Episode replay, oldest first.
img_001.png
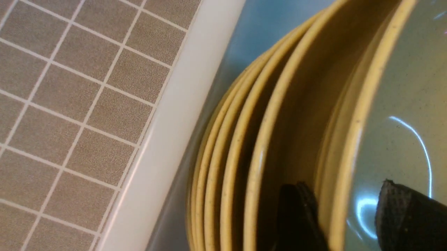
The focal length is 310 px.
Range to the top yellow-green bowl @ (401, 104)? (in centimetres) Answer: 17.2
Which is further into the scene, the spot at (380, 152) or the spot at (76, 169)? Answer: spot at (76, 169)
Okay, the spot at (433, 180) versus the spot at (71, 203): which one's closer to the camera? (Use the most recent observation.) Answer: spot at (433, 180)
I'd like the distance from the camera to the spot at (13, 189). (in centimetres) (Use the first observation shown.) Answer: 27.1
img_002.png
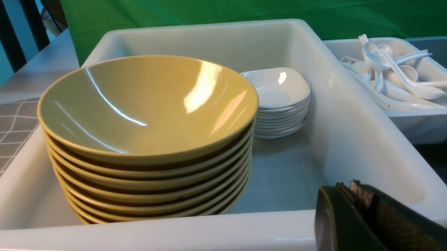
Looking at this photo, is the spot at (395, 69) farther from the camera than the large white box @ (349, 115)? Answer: yes
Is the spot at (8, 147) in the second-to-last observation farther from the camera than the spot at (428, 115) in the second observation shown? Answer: no
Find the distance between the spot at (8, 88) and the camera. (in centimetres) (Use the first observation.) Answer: 28.1
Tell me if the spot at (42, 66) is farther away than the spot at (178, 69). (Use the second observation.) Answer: yes
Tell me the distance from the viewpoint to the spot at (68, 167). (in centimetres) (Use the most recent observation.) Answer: 26.3
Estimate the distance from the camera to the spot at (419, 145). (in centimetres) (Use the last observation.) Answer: 53.8
